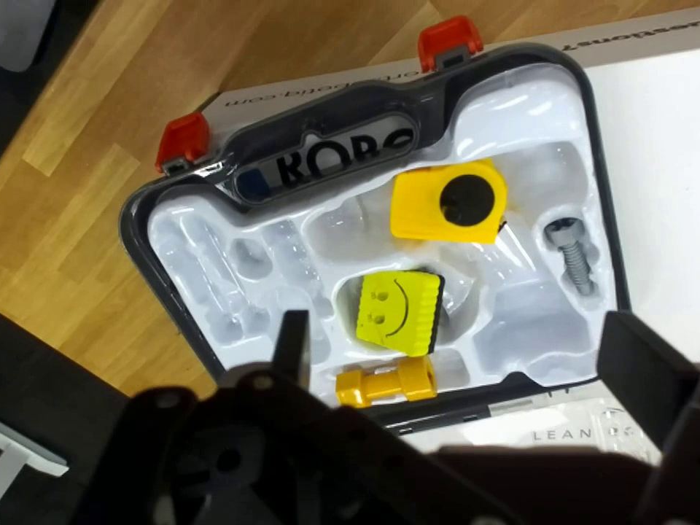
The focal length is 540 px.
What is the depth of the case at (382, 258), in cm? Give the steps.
Real size ≈ 28.4 cm
Opposite edges: (168, 312), (611, 202)
Size in the image = sqrt((611 - 168)^2 + (312 - 202)^2) = 456 px
Distance = focal length * real size / size in the image = 540 * 28.4 / 456 = 33.6 cm
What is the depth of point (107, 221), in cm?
49.8
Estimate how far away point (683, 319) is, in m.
0.385
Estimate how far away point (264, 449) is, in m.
0.114
